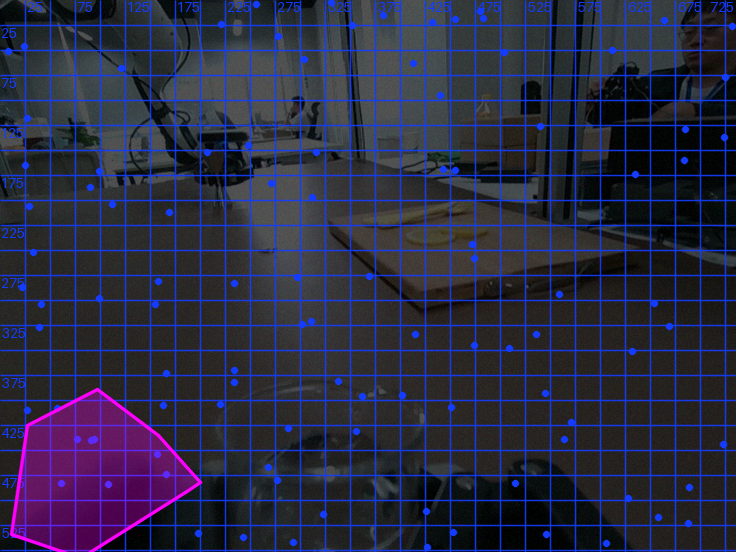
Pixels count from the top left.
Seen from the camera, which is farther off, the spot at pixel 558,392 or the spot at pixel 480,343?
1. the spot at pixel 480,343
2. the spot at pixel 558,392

1

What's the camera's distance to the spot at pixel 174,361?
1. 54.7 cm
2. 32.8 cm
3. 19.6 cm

2

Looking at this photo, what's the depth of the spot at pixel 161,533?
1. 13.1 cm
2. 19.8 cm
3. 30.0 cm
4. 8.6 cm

4

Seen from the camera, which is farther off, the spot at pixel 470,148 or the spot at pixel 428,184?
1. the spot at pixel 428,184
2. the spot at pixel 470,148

2

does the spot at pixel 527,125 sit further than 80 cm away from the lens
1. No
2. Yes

2

